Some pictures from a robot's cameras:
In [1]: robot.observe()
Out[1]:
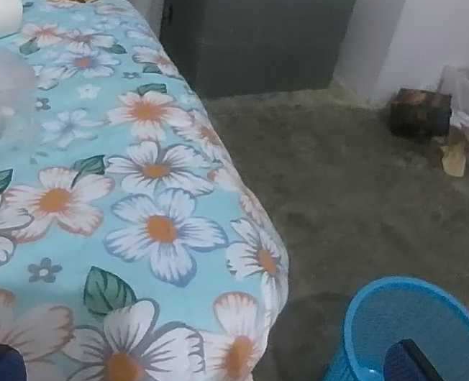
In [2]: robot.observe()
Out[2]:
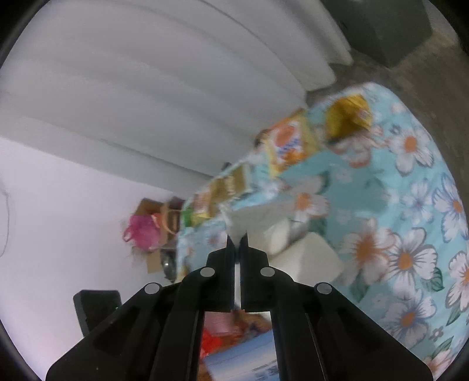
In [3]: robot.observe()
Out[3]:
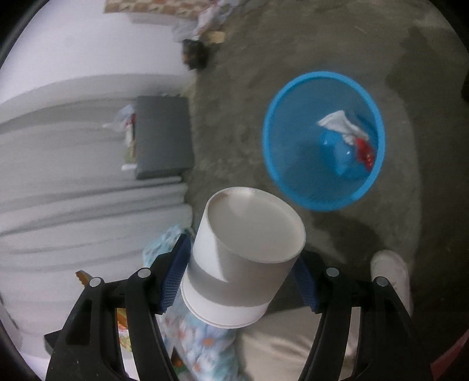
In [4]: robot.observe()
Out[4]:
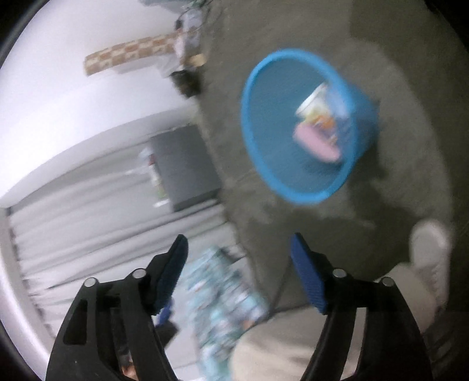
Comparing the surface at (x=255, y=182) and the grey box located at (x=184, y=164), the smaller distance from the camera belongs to the surface at (x=255, y=182).
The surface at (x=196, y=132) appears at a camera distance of 1288 millimetres.
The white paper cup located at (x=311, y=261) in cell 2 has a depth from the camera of 159 millimetres.
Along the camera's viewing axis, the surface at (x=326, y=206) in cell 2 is 186 millimetres out.
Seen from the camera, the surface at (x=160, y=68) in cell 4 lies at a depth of 1067 millimetres.
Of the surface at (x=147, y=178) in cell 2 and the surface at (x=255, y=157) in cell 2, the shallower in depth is the surface at (x=255, y=157) in cell 2.
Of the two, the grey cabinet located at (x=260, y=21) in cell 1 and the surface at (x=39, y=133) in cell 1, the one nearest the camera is the surface at (x=39, y=133) in cell 1.
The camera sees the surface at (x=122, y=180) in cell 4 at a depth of 1359 millimetres.
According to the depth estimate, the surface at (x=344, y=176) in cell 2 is 180 millimetres from the camera.
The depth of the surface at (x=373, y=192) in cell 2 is 149 millimetres.
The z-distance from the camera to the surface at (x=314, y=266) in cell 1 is 916 millimetres.
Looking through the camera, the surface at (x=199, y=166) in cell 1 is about 270 millimetres away.
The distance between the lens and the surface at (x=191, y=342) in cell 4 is 1157 millimetres.
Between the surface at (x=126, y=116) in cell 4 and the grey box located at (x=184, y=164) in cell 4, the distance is 603 millimetres.
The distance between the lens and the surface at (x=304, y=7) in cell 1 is 1308 millimetres.
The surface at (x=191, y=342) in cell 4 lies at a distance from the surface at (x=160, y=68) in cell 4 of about 2287 millimetres.
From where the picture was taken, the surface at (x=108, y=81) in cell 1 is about 338 millimetres away.
